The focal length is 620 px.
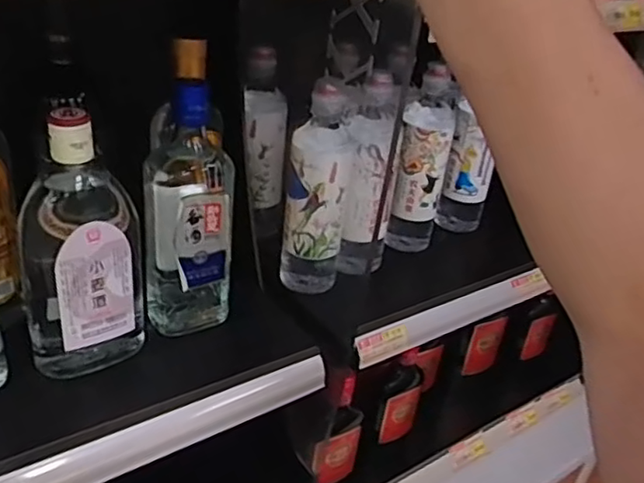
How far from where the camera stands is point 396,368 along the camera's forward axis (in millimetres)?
825

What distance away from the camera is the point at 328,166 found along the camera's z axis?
60.8 cm

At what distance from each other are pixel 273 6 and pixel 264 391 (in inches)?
15.53

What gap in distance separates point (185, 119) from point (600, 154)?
0.336 meters

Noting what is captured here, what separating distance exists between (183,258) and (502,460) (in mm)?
652

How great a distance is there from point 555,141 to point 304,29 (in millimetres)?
459

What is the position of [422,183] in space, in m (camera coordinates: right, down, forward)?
(0.121, -0.069, 0.744)

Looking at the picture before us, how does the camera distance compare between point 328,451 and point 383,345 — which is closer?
point 383,345

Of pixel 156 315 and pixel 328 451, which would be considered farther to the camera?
pixel 328 451

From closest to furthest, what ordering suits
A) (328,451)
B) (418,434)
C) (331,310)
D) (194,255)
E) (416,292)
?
(194,255), (331,310), (328,451), (416,292), (418,434)

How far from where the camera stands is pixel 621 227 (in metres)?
0.275

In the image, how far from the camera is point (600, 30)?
0.783 feet

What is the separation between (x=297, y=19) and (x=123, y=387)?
16.08 inches

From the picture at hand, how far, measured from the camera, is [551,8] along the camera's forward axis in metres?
0.233

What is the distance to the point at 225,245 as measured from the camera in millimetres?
561

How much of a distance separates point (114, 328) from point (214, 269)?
0.329 feet

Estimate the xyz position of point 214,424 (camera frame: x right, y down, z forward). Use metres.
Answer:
(-0.100, 0.170, 0.576)

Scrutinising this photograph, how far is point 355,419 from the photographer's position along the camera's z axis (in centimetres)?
78.3

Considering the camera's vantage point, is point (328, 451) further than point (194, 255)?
Yes

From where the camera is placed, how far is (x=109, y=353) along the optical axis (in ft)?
1.792

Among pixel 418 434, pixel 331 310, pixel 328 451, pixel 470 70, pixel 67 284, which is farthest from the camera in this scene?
pixel 418 434

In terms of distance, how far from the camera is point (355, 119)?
0.691 meters

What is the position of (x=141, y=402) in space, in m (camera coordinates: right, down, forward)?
(-0.160, 0.143, 0.550)
